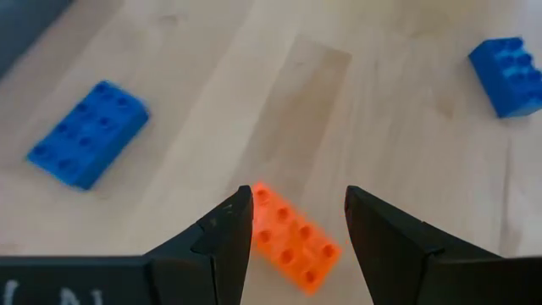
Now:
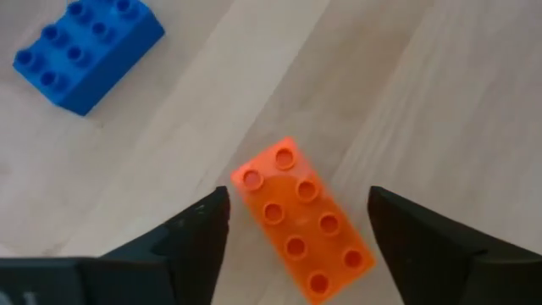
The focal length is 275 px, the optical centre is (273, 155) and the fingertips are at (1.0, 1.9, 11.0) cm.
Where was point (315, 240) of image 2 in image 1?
[299, 246]
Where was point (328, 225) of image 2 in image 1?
[306, 234]
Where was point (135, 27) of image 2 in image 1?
[132, 117]
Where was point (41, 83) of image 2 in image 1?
[56, 168]
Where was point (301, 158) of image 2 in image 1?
[275, 193]
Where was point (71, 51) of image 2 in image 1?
[81, 141]
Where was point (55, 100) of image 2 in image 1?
[70, 180]
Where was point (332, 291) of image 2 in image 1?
[319, 280]
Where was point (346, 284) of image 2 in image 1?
[327, 271]
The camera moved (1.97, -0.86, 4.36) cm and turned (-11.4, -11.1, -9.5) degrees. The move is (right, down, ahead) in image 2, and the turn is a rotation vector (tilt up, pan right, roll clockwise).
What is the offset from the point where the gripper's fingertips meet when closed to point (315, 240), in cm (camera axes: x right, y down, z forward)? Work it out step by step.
Match in image 1: (299, 246)
Lens distortion: small
With the camera's turn undone = (299, 246) rotated by (11.4, 11.1, 9.5) degrees = (341, 198)
Shift in y = 198 - 240 = -42 px
Pixels from centre = 198 - 155 = 43 px
Depth = (focal length * move down - pixels from centre * move ahead) / shift = (275 * (-0.86) - 43 * 4.36) / (-42) = (-236.5 - 187.48) / (-42) = -423.98 / (-42) = 10.1 cm
Right of the camera = (x - centre x) * depth / focal length = (315 - 273) * 10.1 / 275 = 1.5 cm
Down from the camera = (y - centre y) * depth / focal length = (240 - 155) * 10.1 / 275 = 3.1 cm
Offset = (right, down, depth) - fingertips = (1.5, 3.1, 10.1) - (1.0, 1.9, 11.0) = (0.5, 1.2, -0.9) cm
Would the fingertips close on that exact spot? yes
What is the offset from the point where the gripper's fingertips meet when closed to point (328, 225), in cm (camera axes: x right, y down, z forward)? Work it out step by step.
Match in image 1: (306, 234)
Lens distortion: small
With the camera's turn undone = (306, 234) rotated by (11.4, 11.1, 9.5) degrees = (350, 188)
Shift in y = 188 - 225 = -37 px
Pixels from centre = 188 - 155 = 33 px
Depth = (focal length * move down - pixels from centre * move ahead) / shift = (275 * (-0.86) - 33 * 4.36) / (-37) = (-236.5 - 143.88) / (-37) = -380.38 / (-37) = 10.3 cm
Right of the camera = (x - centre x) * depth / focal length = (328 - 273) * 10.3 / 275 = 2.1 cm
Down from the camera = (y - centre y) * depth / focal length = (225 - 155) * 10.3 / 275 = 2.6 cm
Offset = (right, down, depth) - fingertips = (2.1, 2.6, 10.3) - (1.0, 1.9, 11.0) = (1.1, 0.7, -0.7) cm
Would the fingertips close on that exact spot? yes
